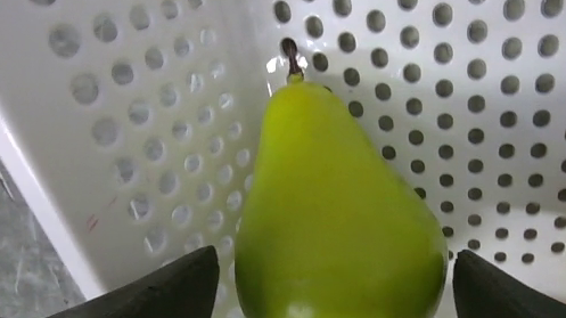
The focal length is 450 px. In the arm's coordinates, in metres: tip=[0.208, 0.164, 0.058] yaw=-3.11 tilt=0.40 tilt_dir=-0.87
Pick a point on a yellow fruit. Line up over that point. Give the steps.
Yellow fruit: pixel (343, 254)
Going straight down, the gripper lands at: (332, 259)
Gap right in the image ≈ 0.011 m
Gap up in the image ≈ 0.022 m
Image right, in the arm's axes = (cos(yaw), sin(yaw)) = (cos(-3.11), sin(-3.11)) = (-1.000, -0.032)
Image up, in the arm's axes = (-sin(yaw), cos(yaw)) = (0.032, -1.000)
Move = gap right · image right + gap up · image up = 0.011 · (-1.000, -0.032) + 0.022 · (0.032, -1.000) = (-0.010, -0.022) m
Goal = tip + move = (0.208, 0.164) + (-0.010, -0.022) = (0.198, 0.142) m
Length of the move = √((-0.010)² + (-0.022)²) = 0.024 m
Lined up before the move (within 0.02 m)? 0.024 ≥ 0.02, so no
